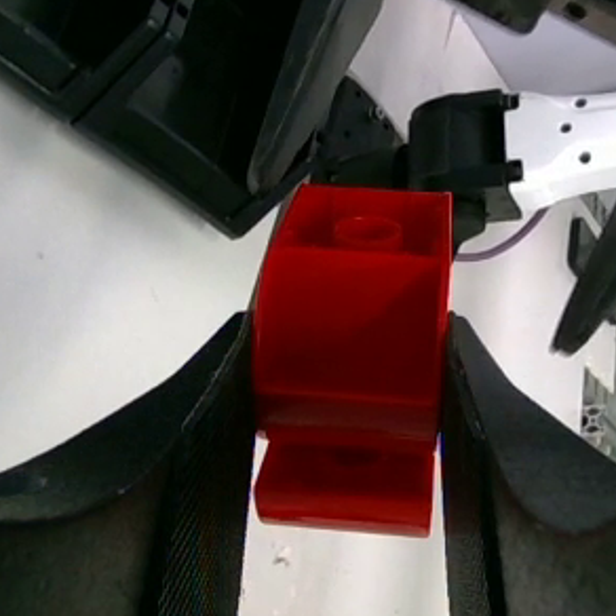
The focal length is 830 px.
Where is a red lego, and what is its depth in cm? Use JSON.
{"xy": [351, 304], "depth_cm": 13.5}
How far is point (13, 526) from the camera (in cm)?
4.8
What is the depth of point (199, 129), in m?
0.495
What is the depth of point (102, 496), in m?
0.070
